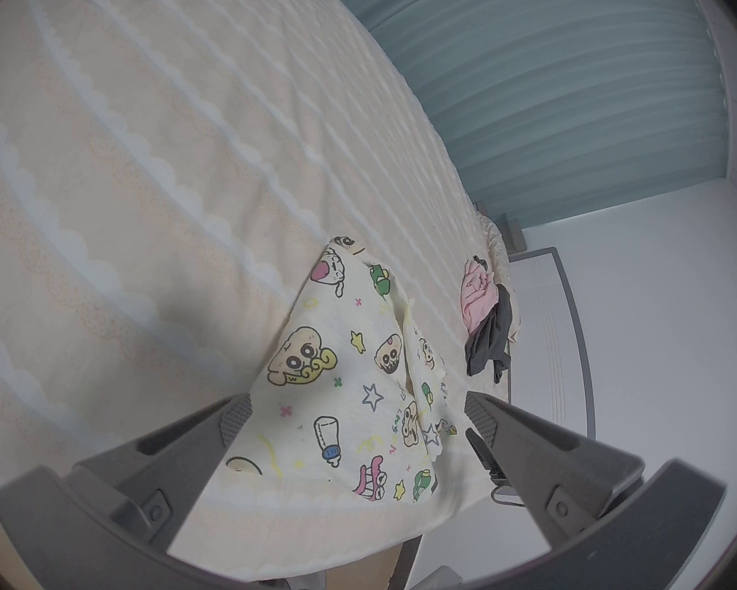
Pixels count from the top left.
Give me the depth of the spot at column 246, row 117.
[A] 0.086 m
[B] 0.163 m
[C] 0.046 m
B
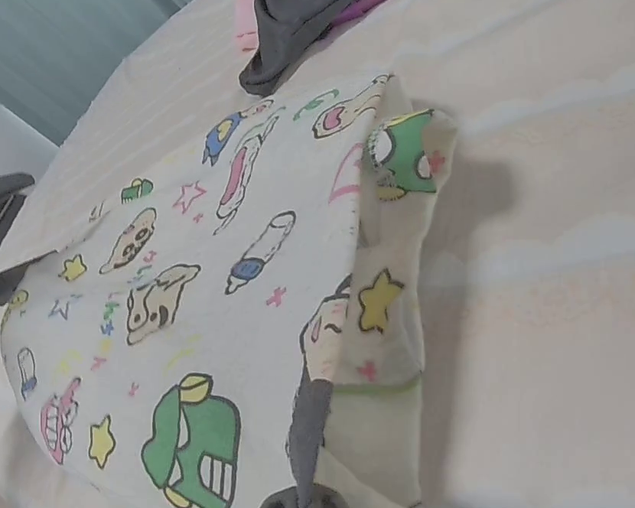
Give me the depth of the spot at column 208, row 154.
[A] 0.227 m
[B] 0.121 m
A
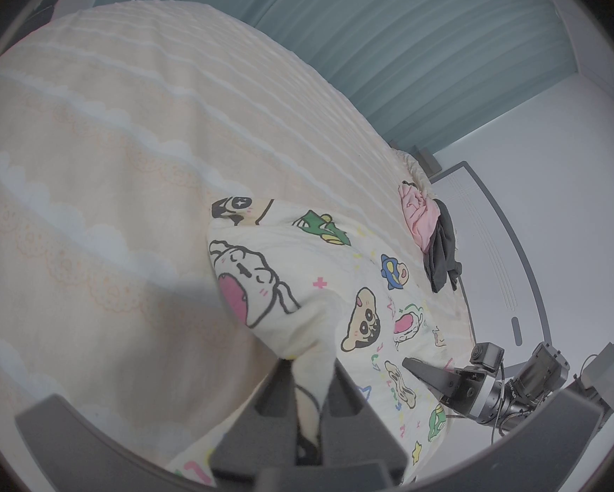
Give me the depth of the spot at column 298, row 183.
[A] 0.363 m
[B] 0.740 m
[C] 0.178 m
C
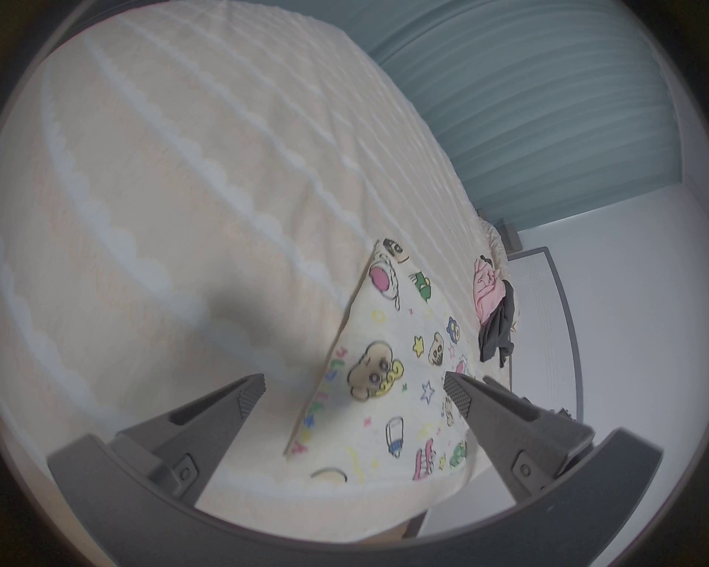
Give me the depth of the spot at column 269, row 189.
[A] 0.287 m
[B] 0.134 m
B
